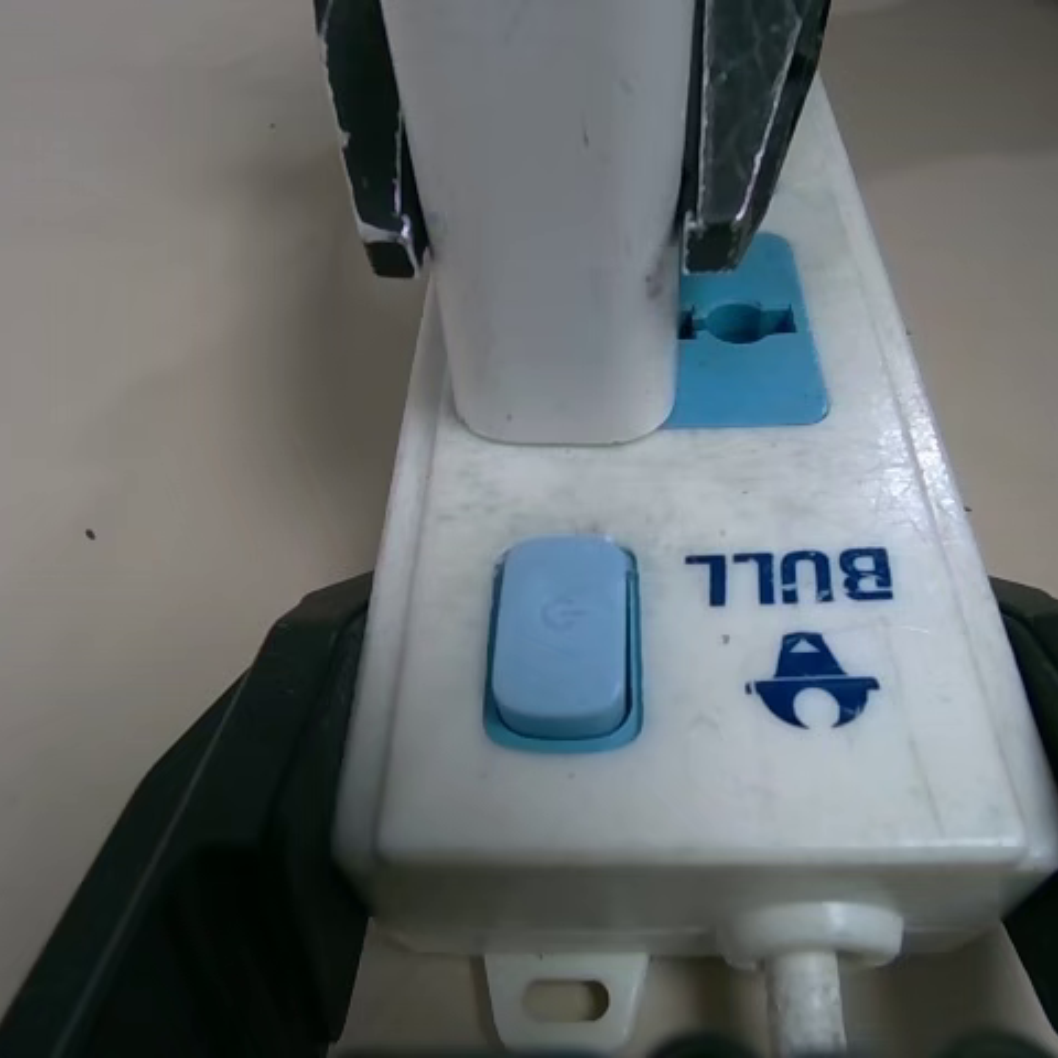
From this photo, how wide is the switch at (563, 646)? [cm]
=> 1.2 centimeters
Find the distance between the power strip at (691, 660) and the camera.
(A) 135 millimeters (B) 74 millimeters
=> (B)
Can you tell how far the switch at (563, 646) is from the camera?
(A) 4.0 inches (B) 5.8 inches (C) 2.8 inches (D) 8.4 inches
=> (C)
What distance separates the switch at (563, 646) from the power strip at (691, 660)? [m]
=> 0.011 meters
